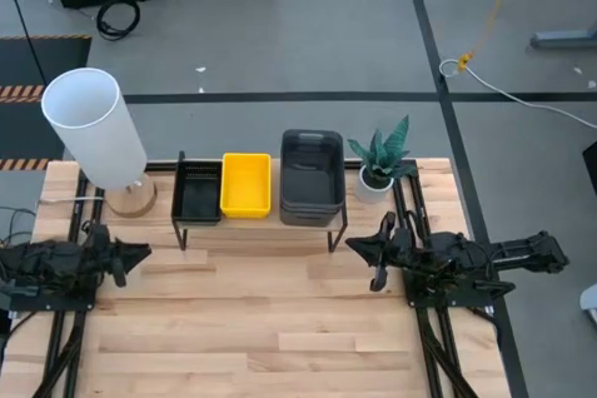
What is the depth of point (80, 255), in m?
0.864
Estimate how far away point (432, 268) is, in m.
0.851
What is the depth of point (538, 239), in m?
0.867
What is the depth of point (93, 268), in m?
0.869
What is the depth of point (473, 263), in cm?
84.7
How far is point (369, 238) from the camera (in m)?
0.887
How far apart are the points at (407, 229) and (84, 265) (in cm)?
68.6
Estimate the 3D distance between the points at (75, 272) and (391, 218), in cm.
70.0
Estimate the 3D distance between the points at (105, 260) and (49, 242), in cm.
12.0
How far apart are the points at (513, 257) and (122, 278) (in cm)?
84.2
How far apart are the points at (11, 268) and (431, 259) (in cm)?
86.7
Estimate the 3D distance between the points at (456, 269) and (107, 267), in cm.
74.5
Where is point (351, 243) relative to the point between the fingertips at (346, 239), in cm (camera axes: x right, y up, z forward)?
0.9, -0.8, -1.0
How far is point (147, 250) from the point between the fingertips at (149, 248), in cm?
2.1
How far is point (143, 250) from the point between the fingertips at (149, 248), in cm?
2.8
